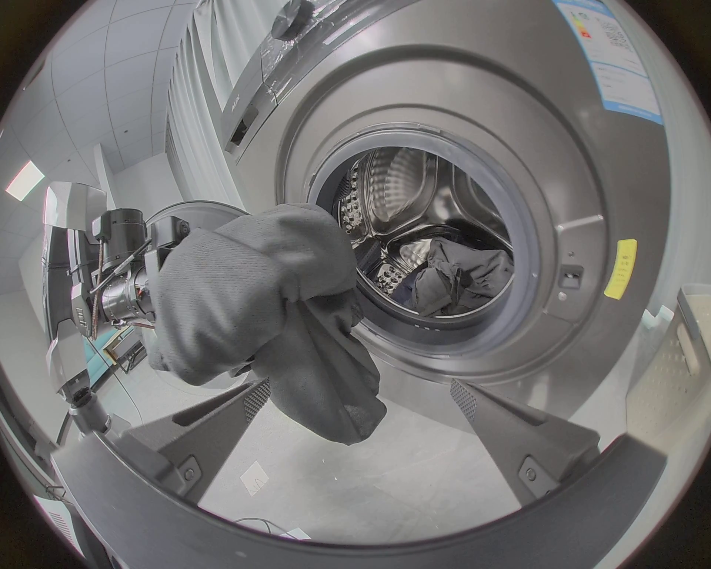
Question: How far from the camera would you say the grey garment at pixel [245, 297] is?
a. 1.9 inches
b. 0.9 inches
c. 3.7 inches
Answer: c. 3.7 inches

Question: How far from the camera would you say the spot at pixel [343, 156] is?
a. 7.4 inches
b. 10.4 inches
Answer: a. 7.4 inches

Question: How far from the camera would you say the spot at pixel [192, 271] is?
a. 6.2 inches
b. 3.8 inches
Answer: b. 3.8 inches

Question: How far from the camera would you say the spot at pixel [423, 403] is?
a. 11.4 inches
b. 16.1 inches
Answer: b. 16.1 inches

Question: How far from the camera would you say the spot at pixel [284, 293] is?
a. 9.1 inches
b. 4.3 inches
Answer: b. 4.3 inches

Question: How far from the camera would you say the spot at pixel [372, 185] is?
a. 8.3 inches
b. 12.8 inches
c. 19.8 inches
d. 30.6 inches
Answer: c. 19.8 inches

